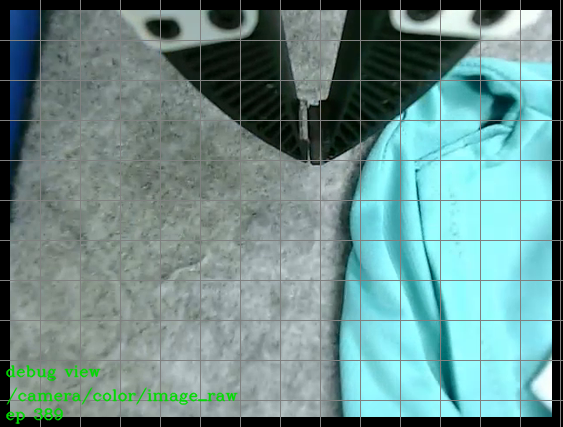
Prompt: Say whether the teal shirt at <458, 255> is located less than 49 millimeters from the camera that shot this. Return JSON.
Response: {"answer": false}

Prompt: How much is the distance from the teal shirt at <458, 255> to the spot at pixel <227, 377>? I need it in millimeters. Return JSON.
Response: {"answer_mm": 79}

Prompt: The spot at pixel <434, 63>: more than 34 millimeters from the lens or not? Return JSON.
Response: {"answer": true}

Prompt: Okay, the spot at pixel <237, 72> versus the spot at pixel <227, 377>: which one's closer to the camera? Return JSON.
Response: {"answer": "spot at pixel <237, 72>"}

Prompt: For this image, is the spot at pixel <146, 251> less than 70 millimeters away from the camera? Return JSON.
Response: {"answer": false}

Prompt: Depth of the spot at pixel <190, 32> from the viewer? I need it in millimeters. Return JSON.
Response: {"answer_mm": 76}

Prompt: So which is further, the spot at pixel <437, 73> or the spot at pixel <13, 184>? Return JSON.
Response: {"answer": "spot at pixel <13, 184>"}

